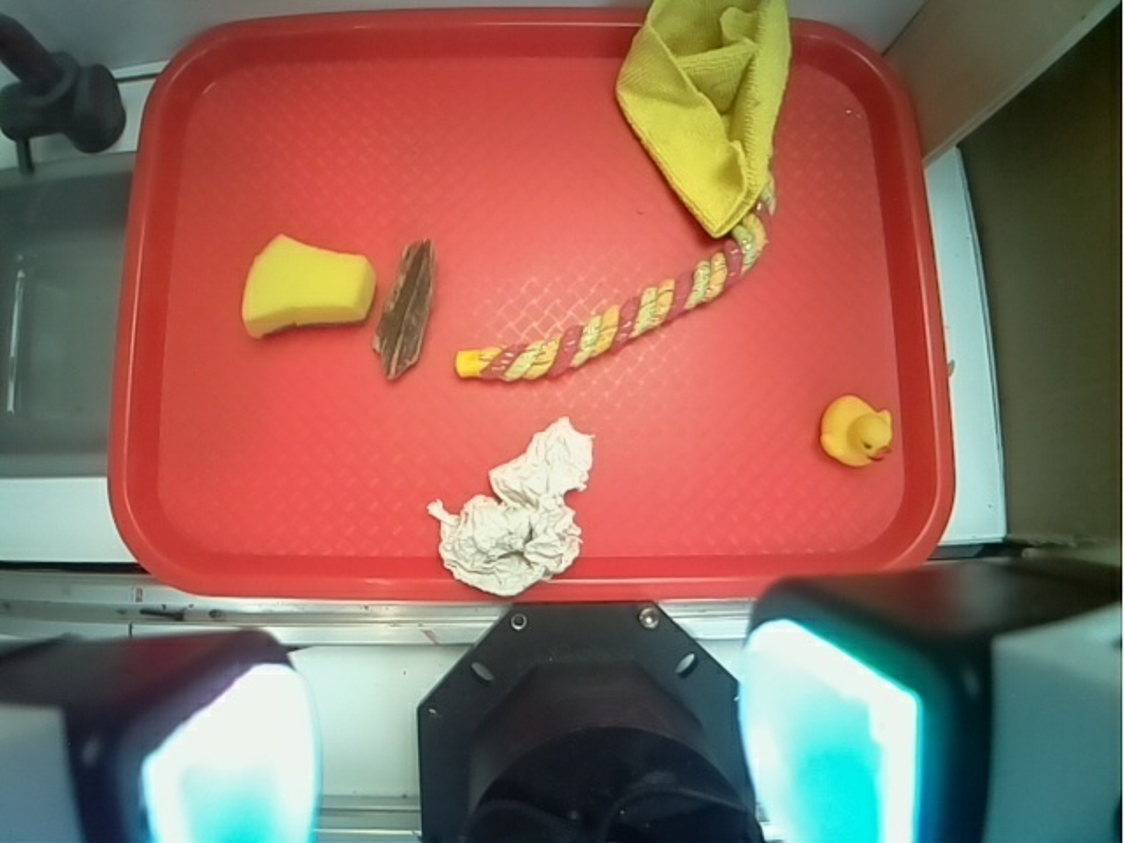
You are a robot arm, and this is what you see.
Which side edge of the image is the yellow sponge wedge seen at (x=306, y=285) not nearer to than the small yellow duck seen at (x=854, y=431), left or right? Right.
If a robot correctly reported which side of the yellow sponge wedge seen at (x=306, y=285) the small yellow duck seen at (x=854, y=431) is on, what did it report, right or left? Right.
